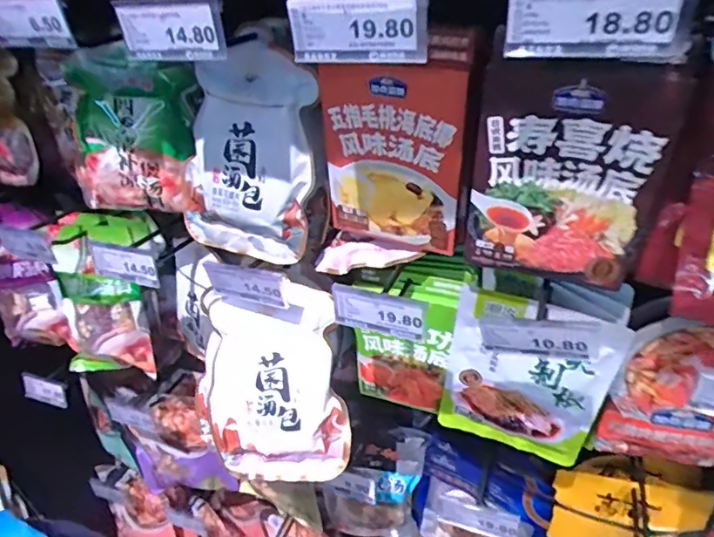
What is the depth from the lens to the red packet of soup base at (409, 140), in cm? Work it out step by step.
Edges: (433, 27), (433, 253)
Physical size parallel to the image plane ≈ 21.7 cm
Size in pixels = 253 - 27 = 226 px
Focal length ≈ 510 px
Depth = focal length × physical size / size in pixels = 510 × 21.7 / 226 = 49.0 cm
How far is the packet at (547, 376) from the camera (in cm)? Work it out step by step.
Edges: (449, 350), (605, 398)
Physical size parallel to the image plane ≈ 19.4 cm
Size in pixels = √((605 - 449)² + (398 - 350)²) = 163 px
Depth = focal length × physical size / size in pixels = 510 × 19.4 / 163 = 60.7 cm
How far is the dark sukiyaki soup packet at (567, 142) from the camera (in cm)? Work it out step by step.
Edges: (594, 59), (556, 277)
Physical size parallel to the image plane ≈ 18.0 cm
Size in pixels = √((594 - 556)² + (277 - 59)²) = 221 px
Depth = focal length × physical size / size in pixels = 510 × 18.0 / 221 = 41.5 cm
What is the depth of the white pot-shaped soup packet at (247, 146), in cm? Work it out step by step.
Edges: (263, 28), (246, 256)
Physical size parallel to the image plane ≈ 24.7 cm
Size in pixels = √((263 - 246)² + (256 - 28)²) = 229 px
Depth = focal length × physical size / size in pixels = 510 × 24.7 / 229 = 55.0 cm
